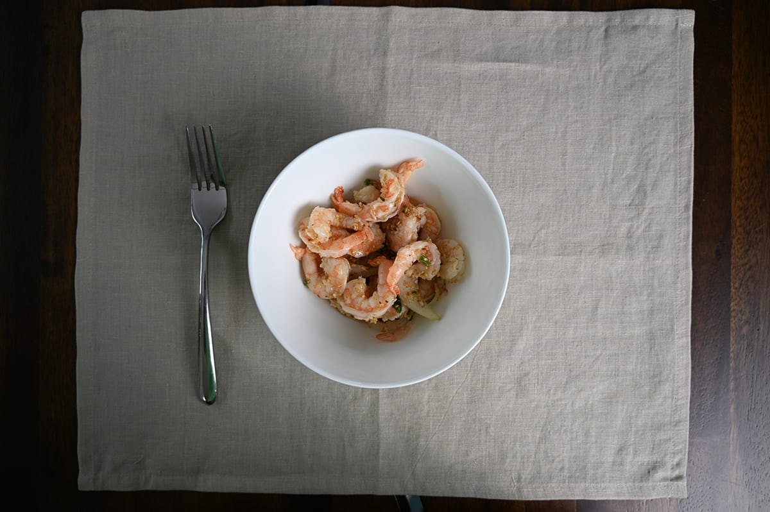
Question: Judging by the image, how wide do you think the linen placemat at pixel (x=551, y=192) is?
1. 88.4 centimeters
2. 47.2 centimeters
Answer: 2. 47.2 centimeters

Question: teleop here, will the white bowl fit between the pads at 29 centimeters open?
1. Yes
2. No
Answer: 1. Yes

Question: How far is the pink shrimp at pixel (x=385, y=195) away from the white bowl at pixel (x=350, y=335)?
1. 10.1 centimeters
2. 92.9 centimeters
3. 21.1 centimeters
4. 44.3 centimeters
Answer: 1. 10.1 centimeters

